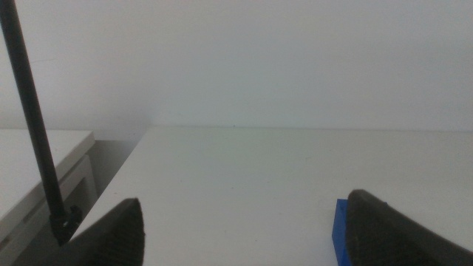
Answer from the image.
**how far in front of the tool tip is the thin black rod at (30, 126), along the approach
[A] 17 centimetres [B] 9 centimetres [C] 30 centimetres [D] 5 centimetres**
C

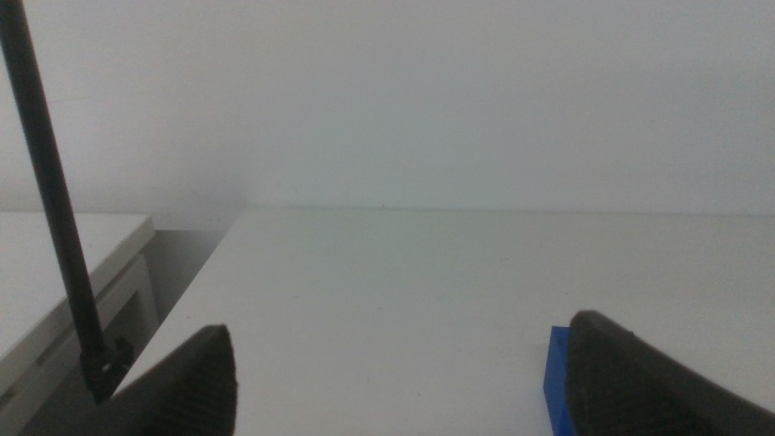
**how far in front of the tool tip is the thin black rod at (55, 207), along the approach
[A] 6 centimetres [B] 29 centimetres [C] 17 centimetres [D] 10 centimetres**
B

